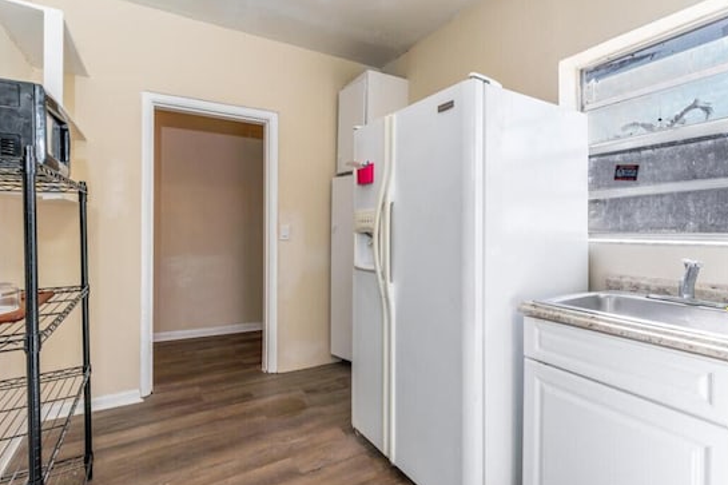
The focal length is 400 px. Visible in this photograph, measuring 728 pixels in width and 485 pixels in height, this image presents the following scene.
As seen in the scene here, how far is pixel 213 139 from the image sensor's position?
4355 mm

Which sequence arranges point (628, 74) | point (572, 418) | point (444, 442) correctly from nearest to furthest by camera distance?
point (572, 418) → point (444, 442) → point (628, 74)

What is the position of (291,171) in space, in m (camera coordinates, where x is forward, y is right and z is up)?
(3.23, -0.58, 0.58)

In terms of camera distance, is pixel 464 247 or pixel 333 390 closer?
pixel 464 247

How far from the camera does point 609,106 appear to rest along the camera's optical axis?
1947mm

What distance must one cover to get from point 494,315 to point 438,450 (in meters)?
0.60

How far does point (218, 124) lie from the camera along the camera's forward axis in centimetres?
432

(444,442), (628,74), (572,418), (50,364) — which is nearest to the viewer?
(572,418)

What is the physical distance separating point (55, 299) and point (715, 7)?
10.5 ft

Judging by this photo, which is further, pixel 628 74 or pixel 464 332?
pixel 628 74

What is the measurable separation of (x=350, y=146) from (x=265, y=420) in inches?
81.3

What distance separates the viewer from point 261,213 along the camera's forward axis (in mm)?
4637

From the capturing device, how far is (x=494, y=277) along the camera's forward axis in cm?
151

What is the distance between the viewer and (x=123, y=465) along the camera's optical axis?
78.6 inches

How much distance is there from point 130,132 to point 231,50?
967 millimetres

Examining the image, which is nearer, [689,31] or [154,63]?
[689,31]

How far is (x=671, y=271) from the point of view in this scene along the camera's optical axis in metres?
1.64

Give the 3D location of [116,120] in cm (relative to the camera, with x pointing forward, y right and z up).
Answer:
(262, -161, 80)

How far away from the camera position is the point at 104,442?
7.22 ft

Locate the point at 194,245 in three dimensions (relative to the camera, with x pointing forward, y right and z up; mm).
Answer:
(4309, -1812, -23)

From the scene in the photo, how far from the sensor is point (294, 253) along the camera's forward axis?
10.7 feet

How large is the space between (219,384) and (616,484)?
8.45ft

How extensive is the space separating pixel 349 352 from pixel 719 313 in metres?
2.41
